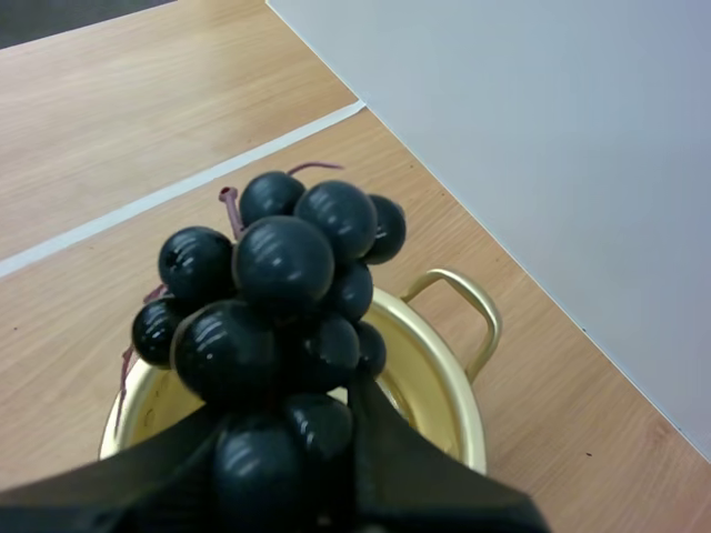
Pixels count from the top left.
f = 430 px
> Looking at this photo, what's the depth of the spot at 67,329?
27.0cm
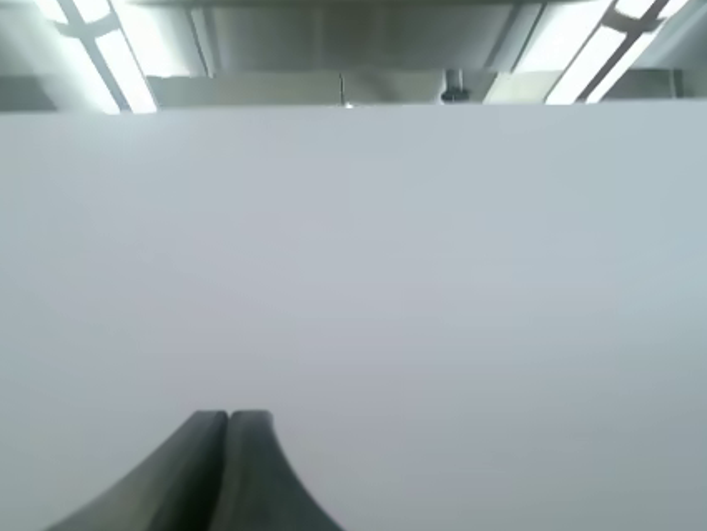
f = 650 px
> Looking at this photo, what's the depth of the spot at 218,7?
236.3cm
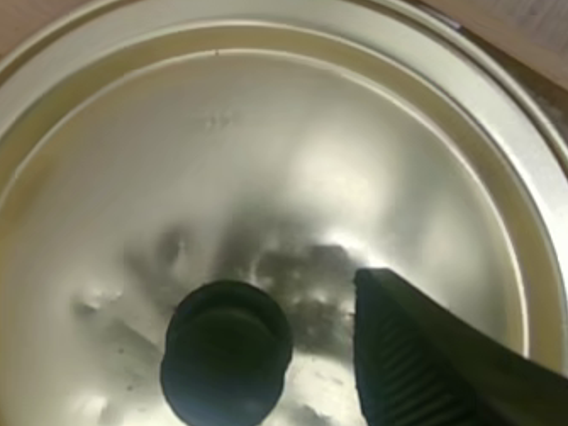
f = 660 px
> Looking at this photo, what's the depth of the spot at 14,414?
16.2cm
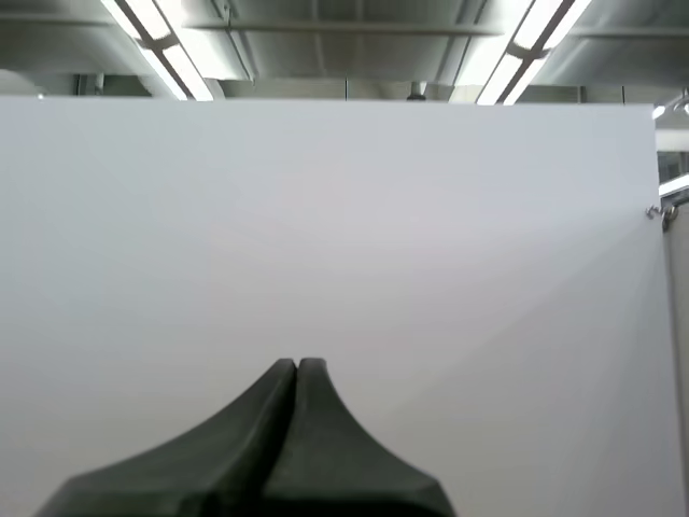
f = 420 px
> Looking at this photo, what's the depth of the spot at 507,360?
53.9cm
